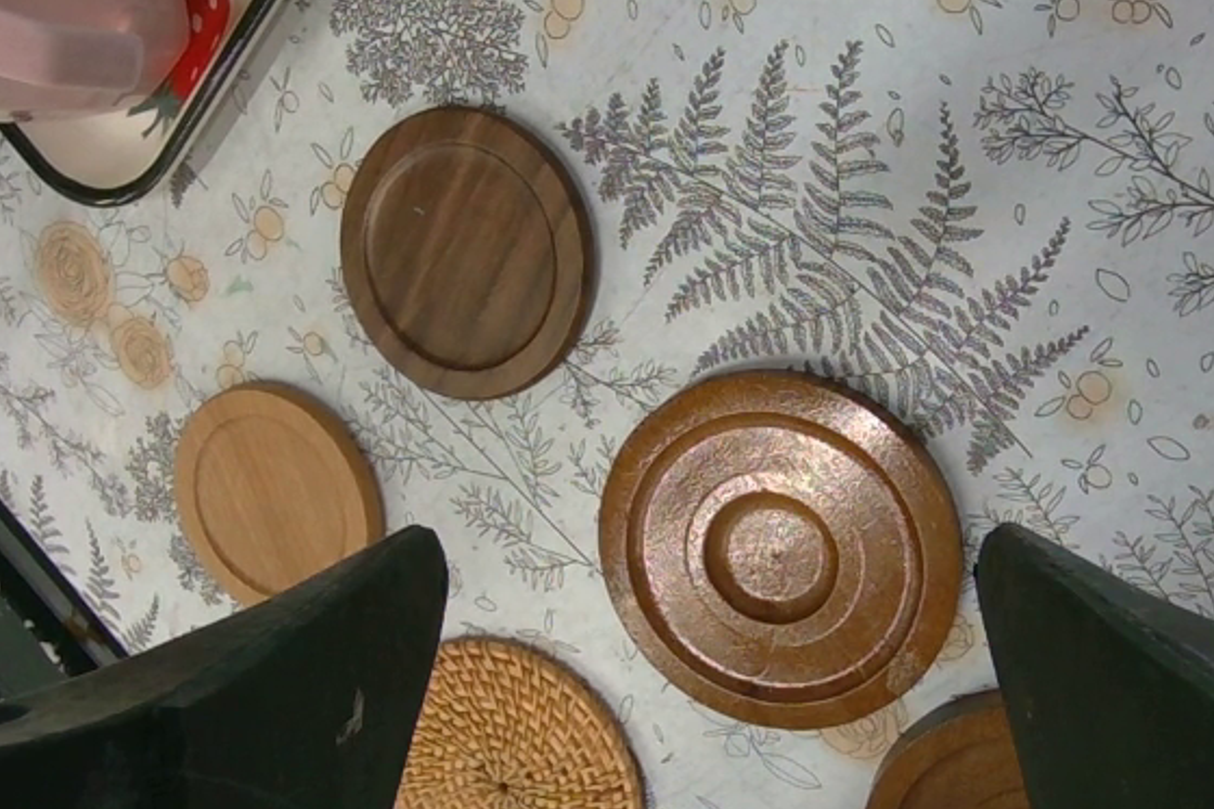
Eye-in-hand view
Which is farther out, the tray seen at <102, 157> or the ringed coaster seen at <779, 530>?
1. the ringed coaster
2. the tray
2
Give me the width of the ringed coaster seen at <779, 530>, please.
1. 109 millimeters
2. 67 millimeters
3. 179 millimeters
1
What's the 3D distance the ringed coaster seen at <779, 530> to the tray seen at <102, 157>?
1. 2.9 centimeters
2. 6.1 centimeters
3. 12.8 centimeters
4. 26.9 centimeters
4
